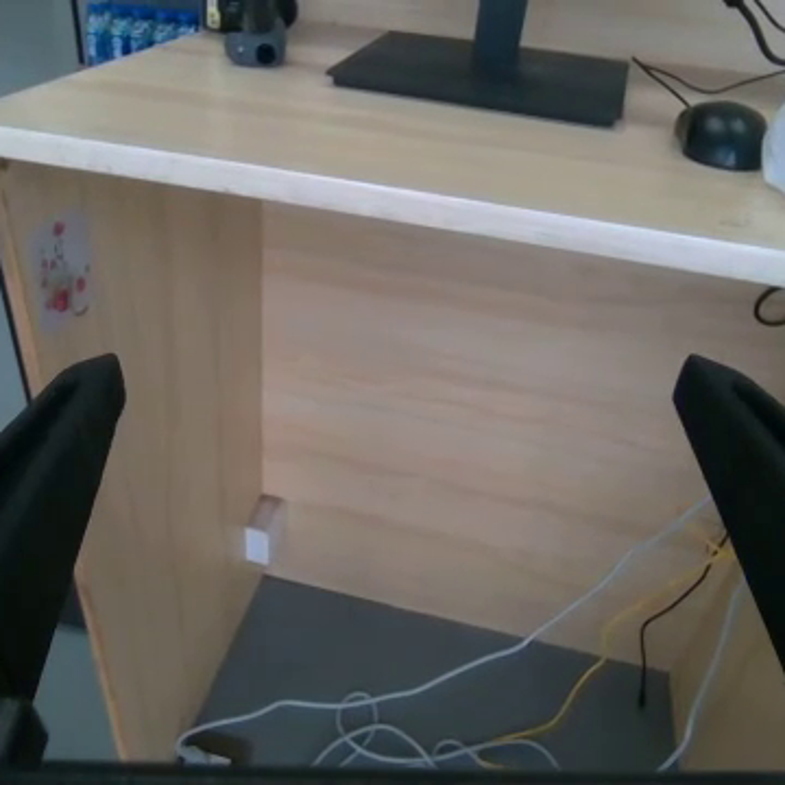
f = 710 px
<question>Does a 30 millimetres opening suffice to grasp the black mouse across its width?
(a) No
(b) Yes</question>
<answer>a</answer>
